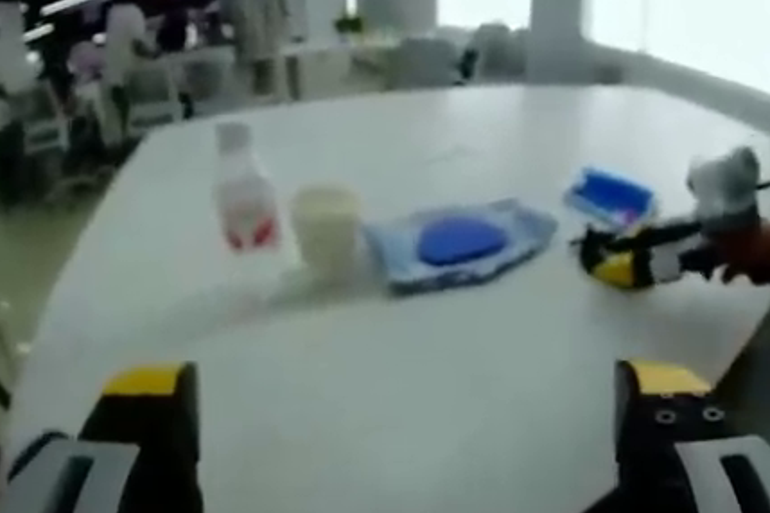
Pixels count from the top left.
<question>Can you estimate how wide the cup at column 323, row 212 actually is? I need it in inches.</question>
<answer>2.4 in</answer>
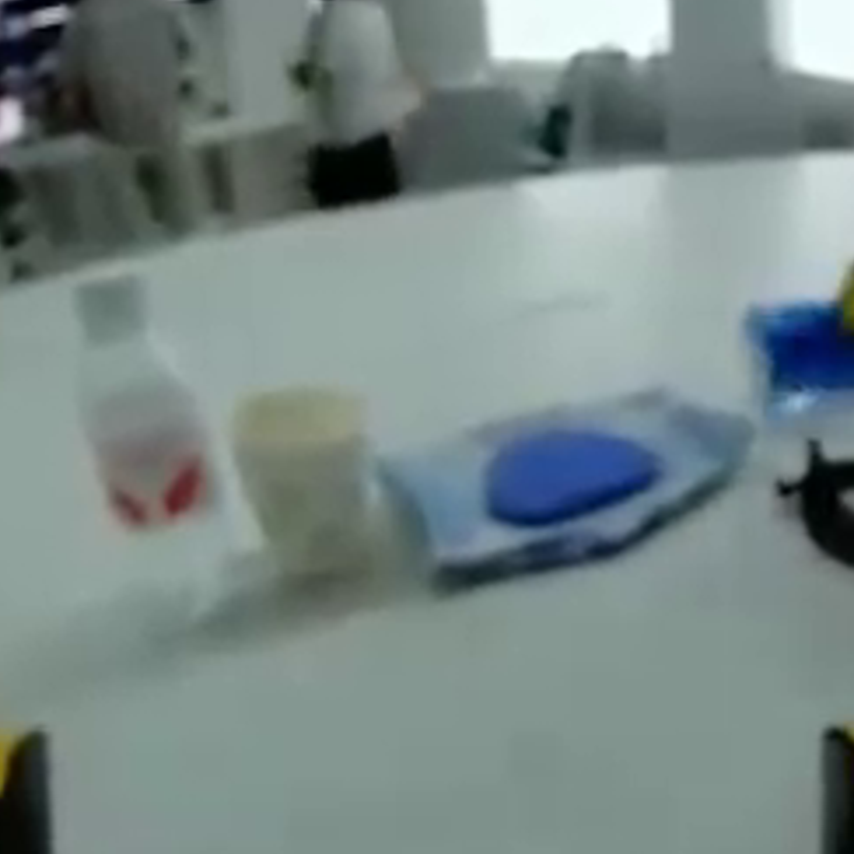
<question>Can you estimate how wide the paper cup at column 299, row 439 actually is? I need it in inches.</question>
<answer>2.4 in</answer>
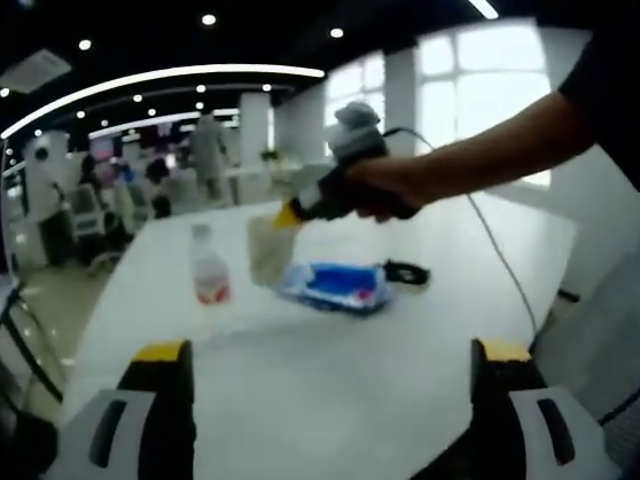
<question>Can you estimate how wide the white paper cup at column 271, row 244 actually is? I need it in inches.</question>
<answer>2.4 in</answer>
